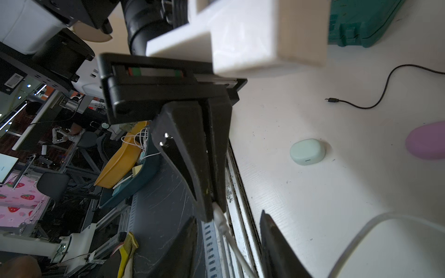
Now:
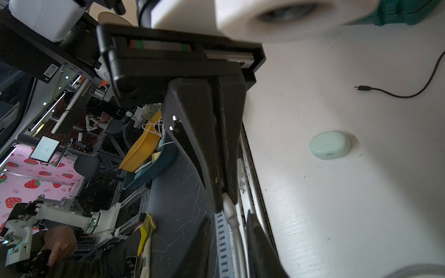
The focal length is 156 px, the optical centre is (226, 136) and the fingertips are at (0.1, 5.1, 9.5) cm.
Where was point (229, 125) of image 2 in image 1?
[217, 141]
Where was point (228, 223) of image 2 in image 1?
[219, 230]
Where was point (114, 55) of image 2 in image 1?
[113, 82]
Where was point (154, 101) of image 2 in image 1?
[146, 118]
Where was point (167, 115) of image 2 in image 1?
[159, 132]
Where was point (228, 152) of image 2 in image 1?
[217, 165]
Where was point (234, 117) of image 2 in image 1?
[222, 133]
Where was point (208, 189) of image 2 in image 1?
[199, 200]
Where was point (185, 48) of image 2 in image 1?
[177, 74]
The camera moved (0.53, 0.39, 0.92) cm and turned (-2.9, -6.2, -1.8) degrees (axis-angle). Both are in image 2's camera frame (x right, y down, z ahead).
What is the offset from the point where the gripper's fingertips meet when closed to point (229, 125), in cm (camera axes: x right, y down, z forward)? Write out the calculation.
Same point in image 1: (217, 141)
Lens distortion: small
Corrected for the turn = (217, 141) rotated by (2.9, 6.2, 1.8) degrees = (234, 133)
Shift in y = 133 − 125 = 8 px, too small to triangulate
Depth ≈ 11.2 cm
Right of the camera = (x − centre x) × depth ÷ focal length = (229 − 226) × 11.2 ÷ 156 = 0.2 cm
Down from the camera = (y − centre y) × depth ÷ focal length = (125 − 136) × 11.2 ÷ 156 = -0.8 cm
From the fingertips = (right, down, depth) − fingertips = (0.2, -0.8, 11.2) − (0.1, 5.1, 9.5) = (0.1, -5.9, 1.7) cm
Between the fingers? no
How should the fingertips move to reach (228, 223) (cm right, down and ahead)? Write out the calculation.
Same point in image 1: (219, 230)
Lens distortion: small
Corrected for the turn = (219, 230) rotated by (2.9, 6.2, 1.8) degrees = (233, 220)
Shift in x = 233 − 228 = 5 px, too small to triangulate
Depth ≈ 10.0 cm
Right of the camera ≈ 0.2 cm
Down from the camera ≈ 5.2 cm
From the fingertips = (right, down, depth) − fingertips = (0.2, 5.2, 10.0) − (0.1, 5.1, 9.5) = (0.1, 0.1, 0.5) cm
Between the fingers? yes
